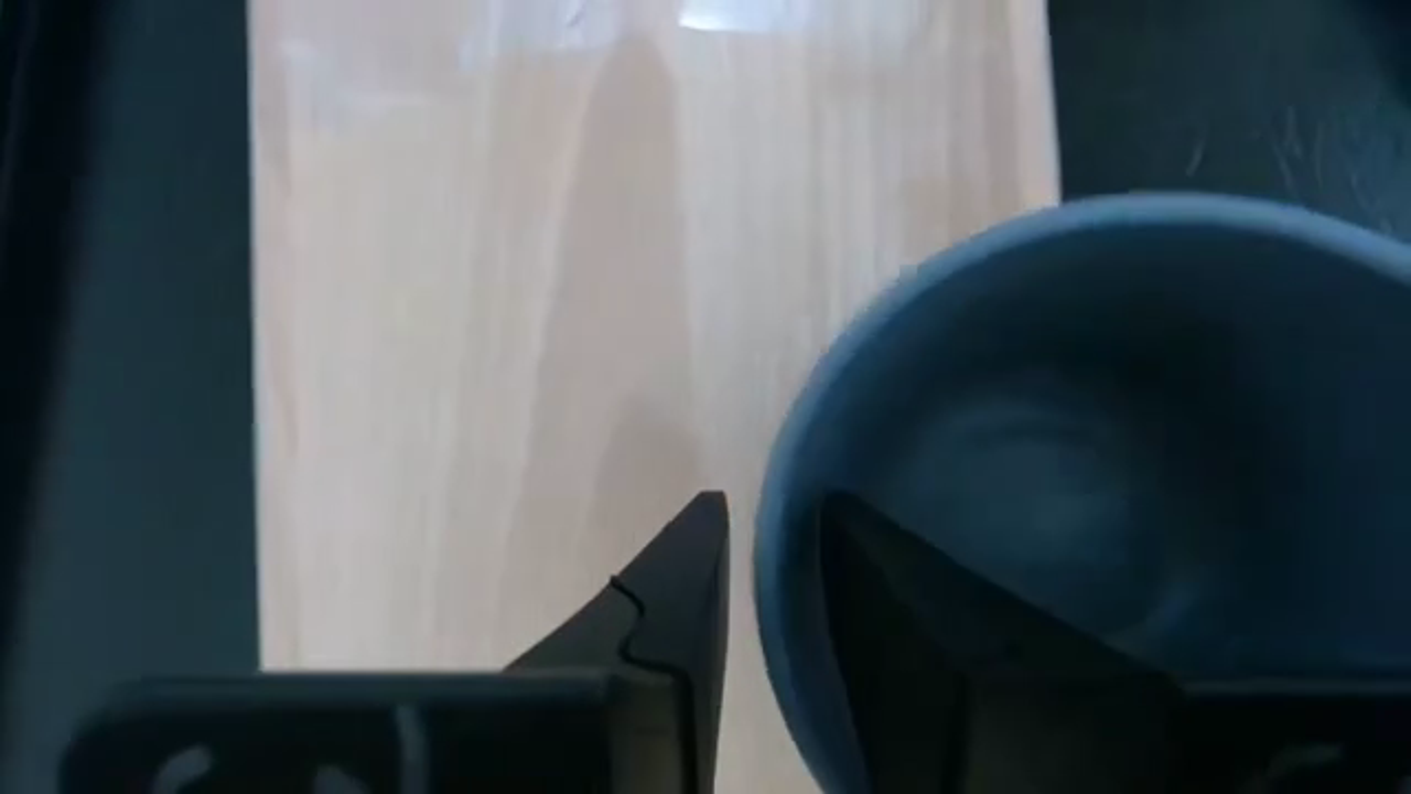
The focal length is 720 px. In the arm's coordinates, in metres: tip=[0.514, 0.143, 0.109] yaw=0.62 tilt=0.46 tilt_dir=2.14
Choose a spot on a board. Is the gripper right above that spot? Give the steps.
Board: pixel (600, 195)
Where the gripper would land: (777, 528)
Offset right in the image: about -0.036 m
Offset up in the image: about 0.076 m
Image right, in the arm's axes = (cos(yaw), sin(yaw)) = (cos(0.62), sin(0.62)) = (0.814, 0.581)
Image up, in the arm's axes = (-sin(yaw), cos(yaw)) = (-0.581, 0.814)
Move = offset right * image right + offset up * image up = -0.036 * (0.814, 0.581) + 0.076 * (-0.581, 0.814) = (-0.073, 0.041) m
Goal = tip + move = (0.514, 0.143) + (-0.073, 0.041) = (0.441, 0.184) m
Length of the move = sqrt((-0.073)^2 + 0.041^2) = 0.084 m
Lined up (within 0.02 m)? 0.084 >= 0.02, so no
